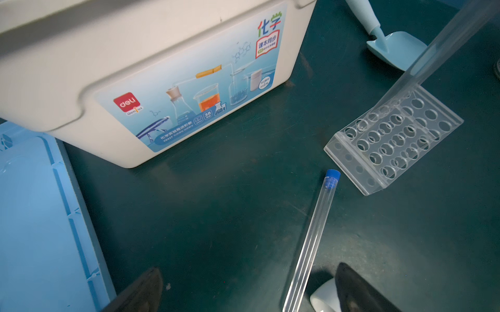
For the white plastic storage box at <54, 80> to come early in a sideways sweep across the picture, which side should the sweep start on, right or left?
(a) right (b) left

b

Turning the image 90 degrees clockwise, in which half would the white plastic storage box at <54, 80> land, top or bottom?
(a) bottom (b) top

b

